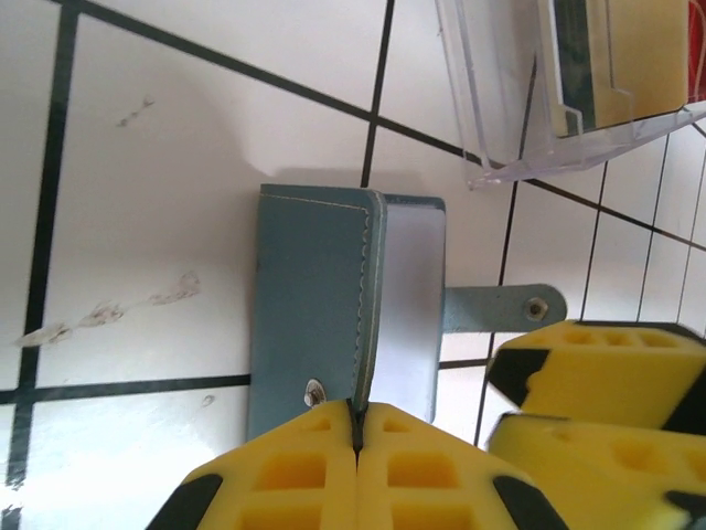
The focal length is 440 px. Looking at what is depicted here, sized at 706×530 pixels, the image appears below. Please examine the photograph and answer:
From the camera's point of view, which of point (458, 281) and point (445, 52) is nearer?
point (445, 52)

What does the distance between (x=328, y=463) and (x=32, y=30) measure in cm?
11.9

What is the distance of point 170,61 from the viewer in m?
0.122

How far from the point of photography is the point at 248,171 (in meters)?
0.140

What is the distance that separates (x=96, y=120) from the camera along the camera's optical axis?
0.113 metres

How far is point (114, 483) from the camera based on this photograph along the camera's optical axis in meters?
0.126

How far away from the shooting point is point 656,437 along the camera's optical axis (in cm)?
9.6

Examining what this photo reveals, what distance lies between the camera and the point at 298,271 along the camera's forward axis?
4.86 inches

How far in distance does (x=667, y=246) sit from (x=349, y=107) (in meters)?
0.355

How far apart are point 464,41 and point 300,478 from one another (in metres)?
0.189

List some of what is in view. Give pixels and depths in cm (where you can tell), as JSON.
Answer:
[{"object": "clear tray", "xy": [520, 122]}, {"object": "yellow-tan credit card", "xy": [630, 50], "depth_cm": 18.6}]

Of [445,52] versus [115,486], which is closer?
[115,486]

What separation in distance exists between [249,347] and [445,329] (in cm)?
9.4

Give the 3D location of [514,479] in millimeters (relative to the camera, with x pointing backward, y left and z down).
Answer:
(-62, -23, 30)

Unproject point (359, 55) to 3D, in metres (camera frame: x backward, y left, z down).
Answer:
(-0.160, -0.003, -0.078)

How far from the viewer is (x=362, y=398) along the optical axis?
0.088 metres

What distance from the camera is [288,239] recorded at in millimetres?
128

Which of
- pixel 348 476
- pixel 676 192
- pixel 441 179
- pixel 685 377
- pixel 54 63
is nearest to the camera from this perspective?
pixel 348 476
